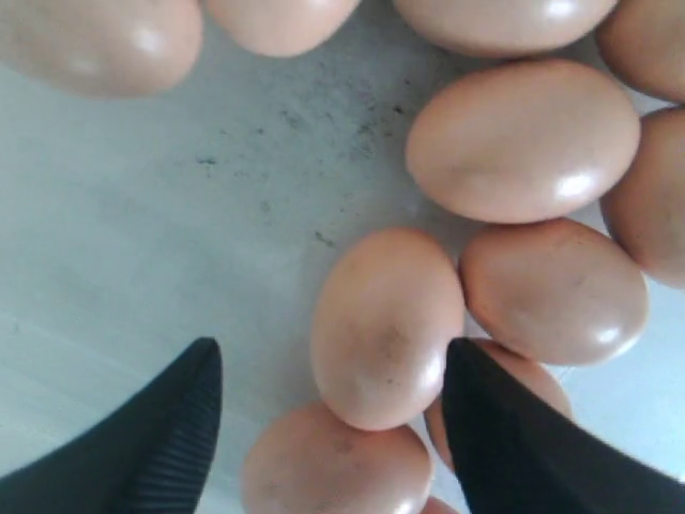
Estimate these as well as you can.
1. Looking at the picture, is the brown egg at (389, 316) down or up from the front-row egg at (643, 209)? Just say which.
down
2. Does the front-row egg at (643, 209) have to shift right or left so it's in the horizontal middle of the photo?
left
3. Getting the brown egg at (389, 316) to the front-row egg at (643, 209) means moving it which way on screen, right or left?
right
